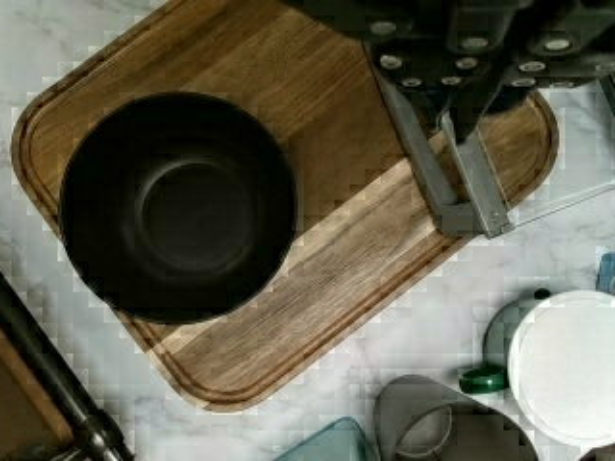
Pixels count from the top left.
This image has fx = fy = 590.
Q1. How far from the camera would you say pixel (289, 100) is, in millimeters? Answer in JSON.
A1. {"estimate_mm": 506}

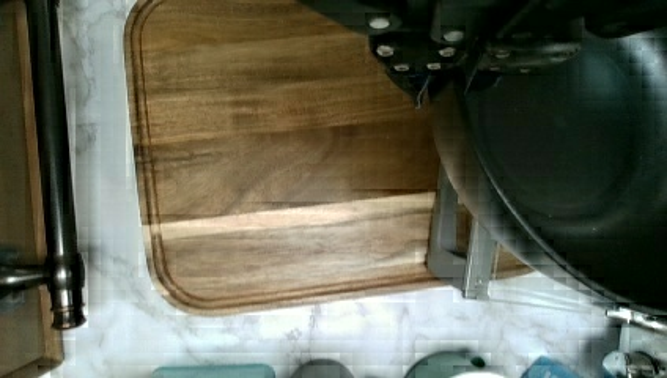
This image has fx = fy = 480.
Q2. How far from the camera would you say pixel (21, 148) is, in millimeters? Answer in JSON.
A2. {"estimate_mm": 424}

